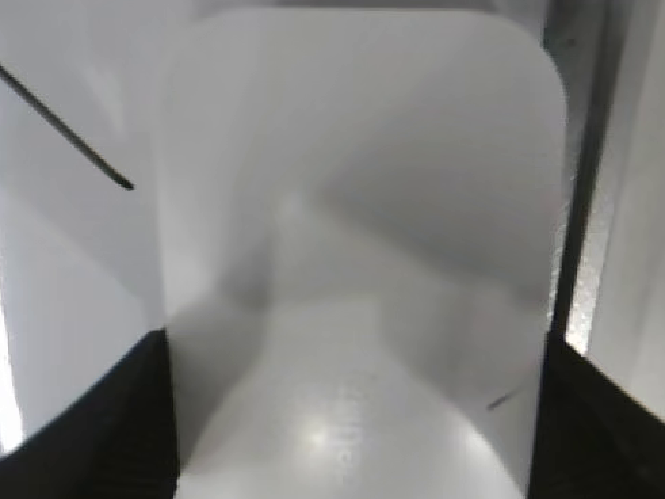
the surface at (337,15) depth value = 10.2 centimetres
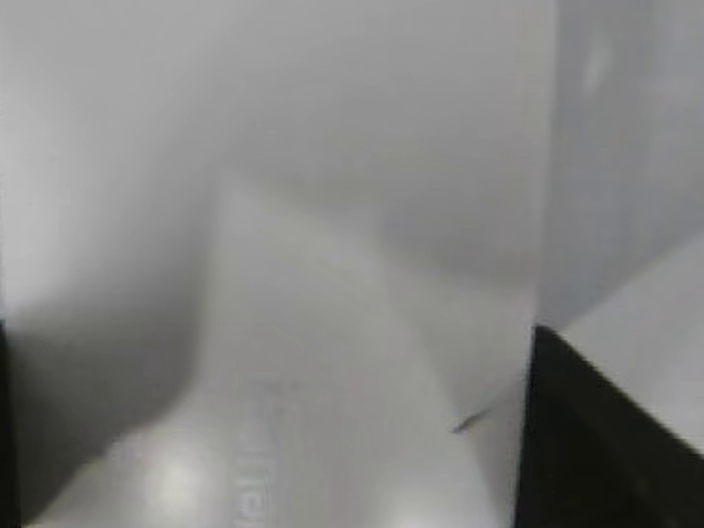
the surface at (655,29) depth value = 12.4 centimetres
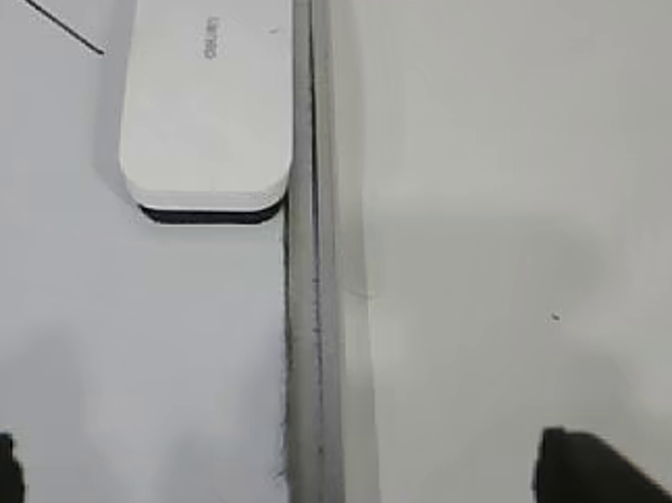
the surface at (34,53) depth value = 42.4 centimetres
